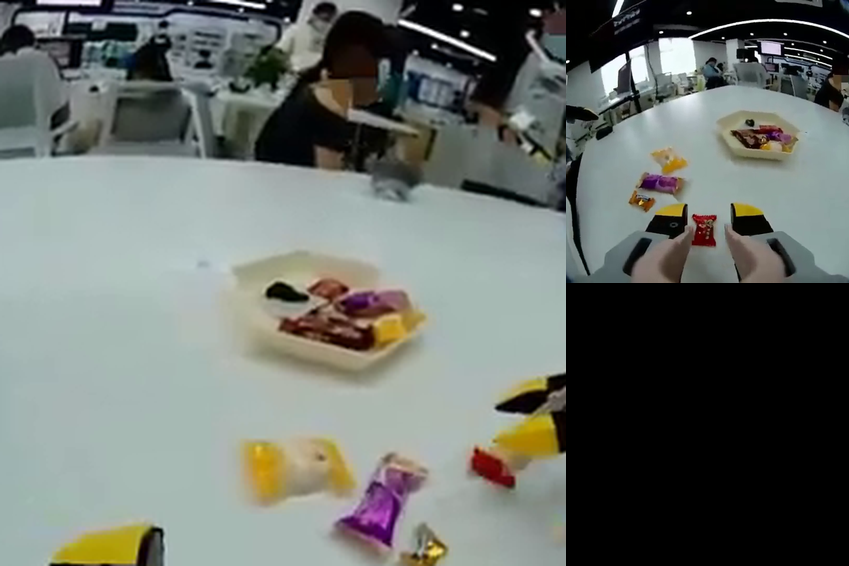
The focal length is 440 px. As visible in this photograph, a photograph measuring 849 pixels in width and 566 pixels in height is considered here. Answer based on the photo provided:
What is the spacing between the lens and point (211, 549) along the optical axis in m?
0.232

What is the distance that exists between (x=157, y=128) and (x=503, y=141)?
135.5 cm

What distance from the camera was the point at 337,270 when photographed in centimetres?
56.0

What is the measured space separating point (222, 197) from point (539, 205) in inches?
50.19

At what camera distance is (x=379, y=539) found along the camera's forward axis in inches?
9.49

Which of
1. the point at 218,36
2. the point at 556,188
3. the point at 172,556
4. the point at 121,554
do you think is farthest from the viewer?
the point at 218,36

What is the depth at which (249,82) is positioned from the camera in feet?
10.041

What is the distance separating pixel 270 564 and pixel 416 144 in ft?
15.020

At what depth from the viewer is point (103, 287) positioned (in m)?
0.478

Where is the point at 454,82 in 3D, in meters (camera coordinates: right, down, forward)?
(2.030, -2.572, 4.860)

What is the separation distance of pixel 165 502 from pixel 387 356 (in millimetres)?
274

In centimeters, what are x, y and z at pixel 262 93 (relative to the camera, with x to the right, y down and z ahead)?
(-19.4, -138.9, 304.8)

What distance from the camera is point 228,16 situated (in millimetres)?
5358

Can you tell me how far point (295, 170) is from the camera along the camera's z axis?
1.106m

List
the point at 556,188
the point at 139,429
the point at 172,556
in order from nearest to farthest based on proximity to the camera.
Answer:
the point at 172,556
the point at 139,429
the point at 556,188

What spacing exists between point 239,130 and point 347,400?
3101 millimetres

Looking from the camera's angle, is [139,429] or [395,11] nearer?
[139,429]

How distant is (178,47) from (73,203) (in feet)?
19.448

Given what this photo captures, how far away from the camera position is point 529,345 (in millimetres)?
514

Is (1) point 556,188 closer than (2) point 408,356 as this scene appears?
No

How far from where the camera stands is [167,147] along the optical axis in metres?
1.780

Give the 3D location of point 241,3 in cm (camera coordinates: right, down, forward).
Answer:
(-74.4, -388.2, 528.2)

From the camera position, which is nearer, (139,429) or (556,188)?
(139,429)
